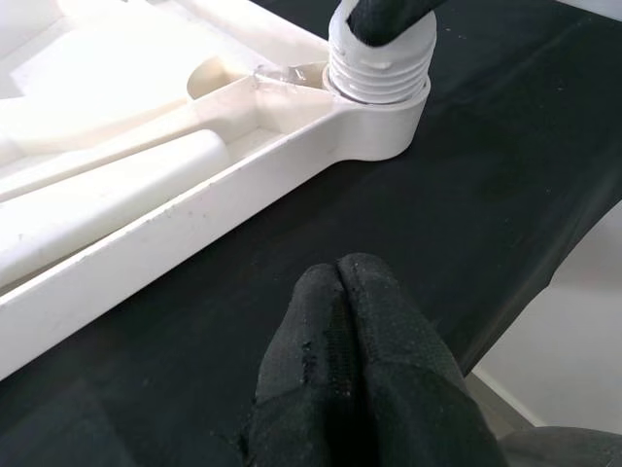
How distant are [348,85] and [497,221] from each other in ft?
0.368

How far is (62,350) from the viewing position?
0.171m

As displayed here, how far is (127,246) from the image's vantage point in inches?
6.30

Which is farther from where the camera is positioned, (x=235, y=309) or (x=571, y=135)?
(x=571, y=135)

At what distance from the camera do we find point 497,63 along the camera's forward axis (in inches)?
12.45

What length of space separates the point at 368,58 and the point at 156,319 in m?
0.162

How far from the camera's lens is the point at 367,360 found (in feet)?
0.206

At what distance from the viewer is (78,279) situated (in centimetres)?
15.4

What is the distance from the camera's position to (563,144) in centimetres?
26.1

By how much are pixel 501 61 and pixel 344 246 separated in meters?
0.226

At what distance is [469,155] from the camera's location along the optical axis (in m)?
0.254

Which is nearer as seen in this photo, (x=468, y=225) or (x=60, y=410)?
(x=60, y=410)

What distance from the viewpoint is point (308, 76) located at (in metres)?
0.241

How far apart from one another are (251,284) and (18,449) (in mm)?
110

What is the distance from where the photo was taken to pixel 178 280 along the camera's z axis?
0.199m

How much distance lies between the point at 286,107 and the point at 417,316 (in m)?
0.194

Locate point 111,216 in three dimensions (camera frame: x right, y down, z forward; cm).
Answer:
(-9.2, -0.8, 17.6)

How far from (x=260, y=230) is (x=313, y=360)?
160 millimetres

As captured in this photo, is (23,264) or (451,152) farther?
(451,152)

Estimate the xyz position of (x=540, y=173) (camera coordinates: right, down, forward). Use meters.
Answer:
(0.140, -0.038, 0.245)

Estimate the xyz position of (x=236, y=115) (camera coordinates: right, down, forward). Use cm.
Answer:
(-4.8, -7.2, 24.0)
